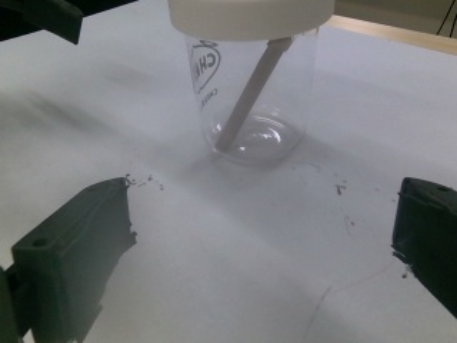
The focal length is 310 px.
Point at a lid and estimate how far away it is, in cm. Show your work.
Pixel: (210, 19)
Edge pixels: (172, 20), (326, 20)
Size in the image = 326 − 172 = 154 px
Real size ≈ 7.0 cm
Depth = focal length × real size ÷ size in the image = 310 × 7.0 ÷ 154 = 14.1 cm
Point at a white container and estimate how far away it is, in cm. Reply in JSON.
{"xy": [250, 36], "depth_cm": 13.1}
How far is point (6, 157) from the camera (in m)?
0.225
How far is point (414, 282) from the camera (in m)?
0.140
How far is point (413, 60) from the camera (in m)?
0.300
